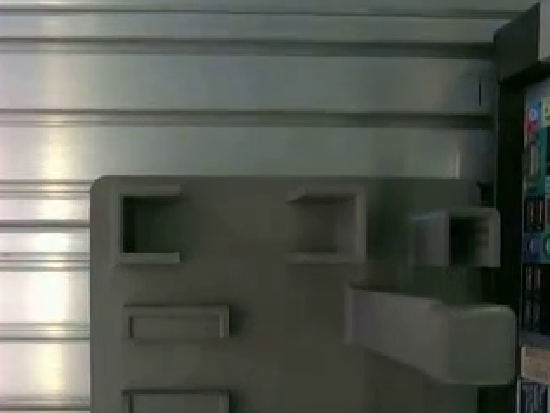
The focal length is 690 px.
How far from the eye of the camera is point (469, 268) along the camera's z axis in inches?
15.68

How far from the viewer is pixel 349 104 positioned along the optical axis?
0.40 metres

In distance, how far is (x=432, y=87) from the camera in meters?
0.41

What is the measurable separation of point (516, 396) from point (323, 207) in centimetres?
14.8

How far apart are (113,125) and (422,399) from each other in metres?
0.23

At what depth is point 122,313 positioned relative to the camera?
1.170ft

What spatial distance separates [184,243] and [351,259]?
89 mm

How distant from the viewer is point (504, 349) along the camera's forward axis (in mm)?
253

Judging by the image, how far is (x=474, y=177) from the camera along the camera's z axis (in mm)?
408

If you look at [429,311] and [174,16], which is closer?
[429,311]

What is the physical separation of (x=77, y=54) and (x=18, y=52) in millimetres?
32

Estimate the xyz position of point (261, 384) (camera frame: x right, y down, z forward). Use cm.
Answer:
(-0.8, 9.8, 37.3)

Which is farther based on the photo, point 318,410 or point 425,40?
point 425,40

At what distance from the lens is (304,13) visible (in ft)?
1.30

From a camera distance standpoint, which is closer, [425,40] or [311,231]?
[311,231]

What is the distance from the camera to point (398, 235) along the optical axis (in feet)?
1.29

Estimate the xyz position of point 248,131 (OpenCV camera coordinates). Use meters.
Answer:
(-0.015, -0.041, 0.387)

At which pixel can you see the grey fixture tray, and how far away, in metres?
(226, 266), 0.373 metres
